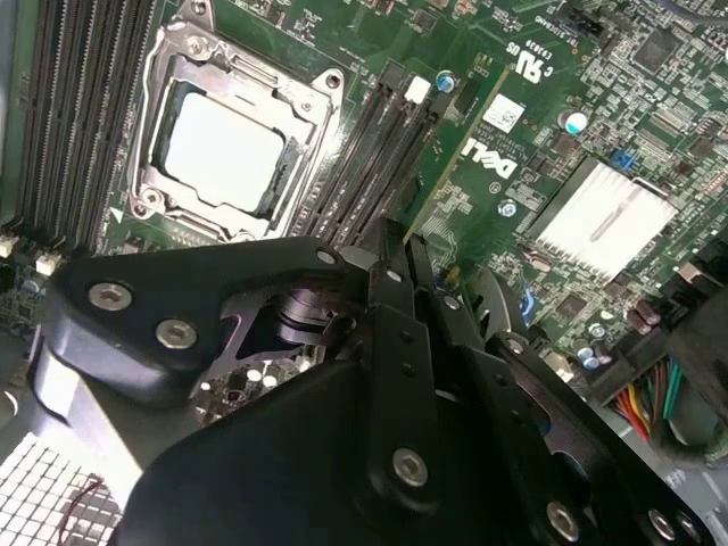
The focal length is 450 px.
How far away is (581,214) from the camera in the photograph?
188 mm

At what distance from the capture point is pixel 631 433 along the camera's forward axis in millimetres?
230

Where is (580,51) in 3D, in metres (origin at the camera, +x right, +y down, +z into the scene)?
(0.083, -0.083, 0.169)

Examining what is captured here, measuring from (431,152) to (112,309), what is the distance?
0.141 meters

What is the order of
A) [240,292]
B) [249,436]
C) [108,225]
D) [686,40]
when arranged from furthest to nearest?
[108,225], [686,40], [240,292], [249,436]

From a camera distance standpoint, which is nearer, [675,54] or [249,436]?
[249,436]

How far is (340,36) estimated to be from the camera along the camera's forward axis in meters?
0.170

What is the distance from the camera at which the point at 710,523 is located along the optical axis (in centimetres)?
18.3

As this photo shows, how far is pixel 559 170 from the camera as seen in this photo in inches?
7.58

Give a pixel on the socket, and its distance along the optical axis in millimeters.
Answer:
(223, 142), 186 millimeters

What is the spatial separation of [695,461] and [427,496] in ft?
0.604

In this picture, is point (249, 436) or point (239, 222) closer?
point (249, 436)

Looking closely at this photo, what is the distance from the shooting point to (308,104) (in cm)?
18.0

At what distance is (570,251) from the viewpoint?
0.200m

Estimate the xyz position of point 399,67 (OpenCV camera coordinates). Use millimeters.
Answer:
(13, -71, 157)

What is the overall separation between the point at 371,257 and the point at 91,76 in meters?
0.140

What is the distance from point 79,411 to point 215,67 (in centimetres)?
14.3

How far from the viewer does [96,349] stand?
0.222 feet
